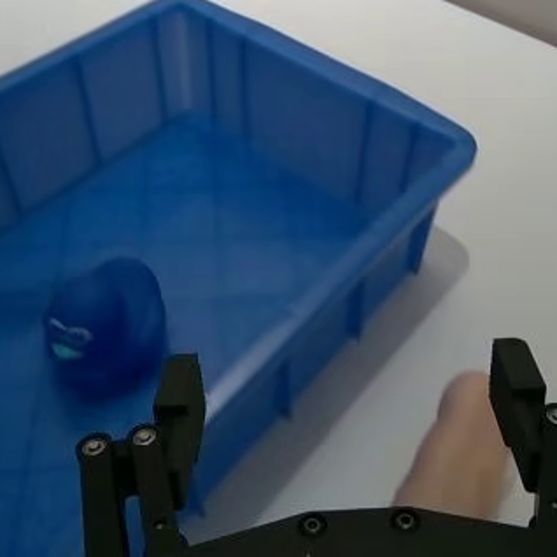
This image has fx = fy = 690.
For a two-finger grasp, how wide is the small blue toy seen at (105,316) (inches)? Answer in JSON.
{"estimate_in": 1.8}
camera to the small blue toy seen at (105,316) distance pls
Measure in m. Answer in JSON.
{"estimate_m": 0.243}
